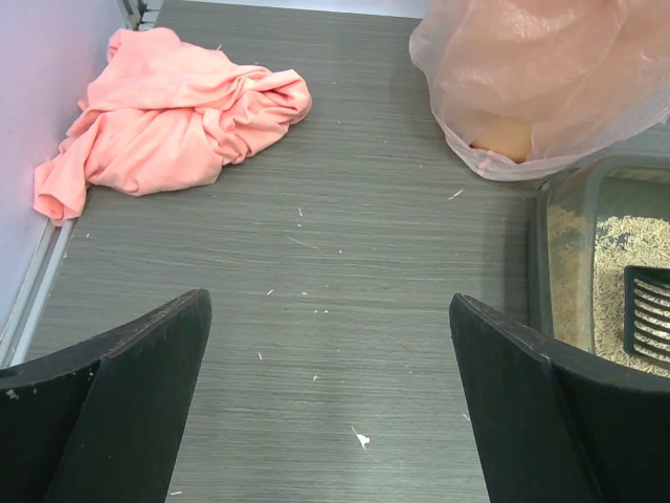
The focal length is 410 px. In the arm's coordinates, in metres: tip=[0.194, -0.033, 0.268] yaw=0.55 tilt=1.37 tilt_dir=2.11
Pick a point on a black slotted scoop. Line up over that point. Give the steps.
Black slotted scoop: pixel (647, 283)
Spot straight below the gripper: (314, 401)
Offset right in the image ≈ 0.325 m
Offset up in the image ≈ 0.107 m
Image right, in the arm's axes = (cos(yaw), sin(yaw)) = (cos(0.55), sin(0.55)) = (0.853, 0.523)
Image up, in the arm's axes = (-sin(yaw), cos(yaw)) = (-0.523, 0.853)
Move = offset right · image right + offset up · image up = 0.325 · (0.853, 0.523) + 0.107 · (-0.523, 0.853) = (0.221, 0.261) m
New position = tip + move = (0.194, -0.033) + (0.221, 0.261) = (0.415, 0.228) m
Length of the move = √(0.221² + 0.261²) = 0.342 m
Lined up to begin with (within 0.02 m)? 0.342 ≥ 0.02, so no
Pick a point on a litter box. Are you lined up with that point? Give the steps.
Litter box: pixel (578, 201)
Spot straight below the gripper: (314, 401)
Offset right in the image ≈ 0.232 m
Offset up in the image ≈ 0.159 m
Image right, in the arm's axes = (cos(yaw), sin(yaw)) = (cos(0.55), sin(0.55)) = (0.853, 0.523)
Image up, in the arm's axes = (-sin(yaw), cos(yaw)) = (-0.523, 0.853)
Move = offset right · image right + offset up · image up = 0.232 · (0.853, 0.523) + 0.159 · (-0.523, 0.853) = (0.115, 0.257) m
New position = tip + move = (0.194, -0.033) + (0.115, 0.257) = (0.309, 0.224) m
Length of the move = √(0.115² + 0.257²) = 0.282 m
Lined up (within 0.02 m)? 0.282 ≥ 0.02, so no
